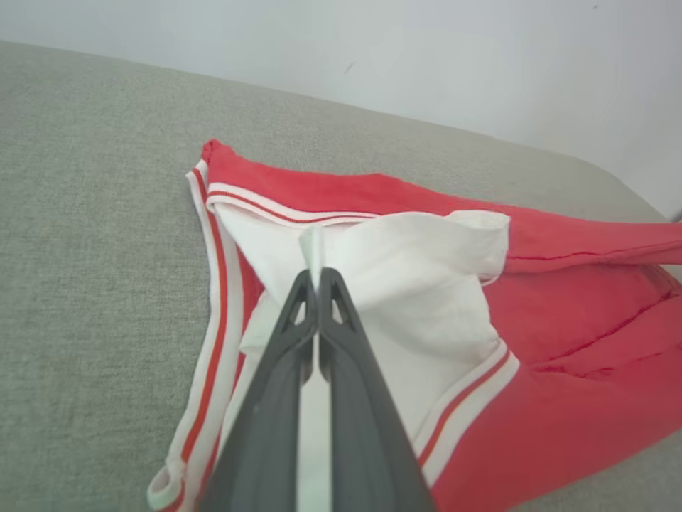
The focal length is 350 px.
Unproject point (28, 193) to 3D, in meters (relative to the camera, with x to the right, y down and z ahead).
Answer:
(-0.156, -0.032, 0.156)

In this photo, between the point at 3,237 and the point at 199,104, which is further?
the point at 199,104

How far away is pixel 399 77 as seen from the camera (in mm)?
570

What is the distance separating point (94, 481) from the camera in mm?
102

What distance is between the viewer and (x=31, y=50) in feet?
0.860

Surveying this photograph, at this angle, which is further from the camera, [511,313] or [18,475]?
[511,313]

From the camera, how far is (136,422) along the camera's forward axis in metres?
0.116

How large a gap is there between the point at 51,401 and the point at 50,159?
0.451ft

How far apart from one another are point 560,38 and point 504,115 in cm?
14.0

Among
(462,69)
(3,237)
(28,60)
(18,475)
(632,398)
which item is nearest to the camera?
(18,475)

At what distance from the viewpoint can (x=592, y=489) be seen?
172mm

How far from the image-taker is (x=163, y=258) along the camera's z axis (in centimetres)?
16.0

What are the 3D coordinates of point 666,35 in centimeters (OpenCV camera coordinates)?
(61.2, -41.4, 66.9)

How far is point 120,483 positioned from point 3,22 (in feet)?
1.784

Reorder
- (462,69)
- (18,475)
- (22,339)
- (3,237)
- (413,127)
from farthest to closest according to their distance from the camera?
(462,69)
(413,127)
(3,237)
(22,339)
(18,475)

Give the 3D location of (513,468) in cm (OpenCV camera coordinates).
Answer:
(7.8, 9.5, 15.4)

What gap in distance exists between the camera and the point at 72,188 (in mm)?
168

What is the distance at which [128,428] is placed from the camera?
0.114m

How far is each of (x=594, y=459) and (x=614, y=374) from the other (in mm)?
70

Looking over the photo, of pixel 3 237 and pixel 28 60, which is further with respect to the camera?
pixel 28 60

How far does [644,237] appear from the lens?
11.12 inches

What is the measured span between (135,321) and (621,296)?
1.133 ft

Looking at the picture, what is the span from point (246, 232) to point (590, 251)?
0.247 meters
